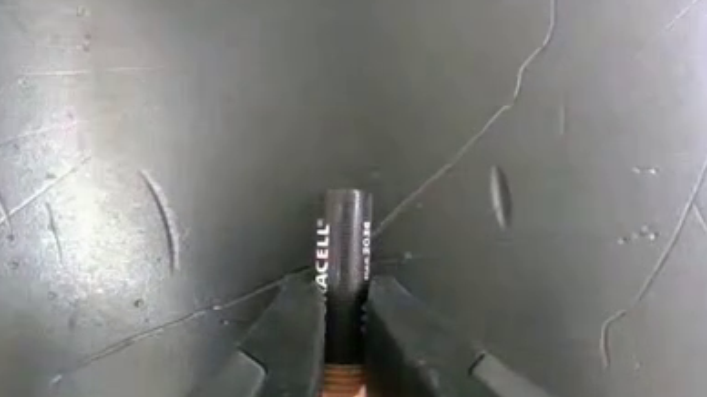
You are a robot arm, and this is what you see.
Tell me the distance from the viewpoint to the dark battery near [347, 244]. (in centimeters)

Close to 10.0 cm.

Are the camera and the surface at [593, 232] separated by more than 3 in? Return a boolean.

True

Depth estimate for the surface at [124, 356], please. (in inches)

It's roughly 4.0 in from the lens.

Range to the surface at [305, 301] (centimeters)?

9.1 cm or so.

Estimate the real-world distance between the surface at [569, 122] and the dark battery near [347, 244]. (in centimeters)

It's about 4.9 cm.

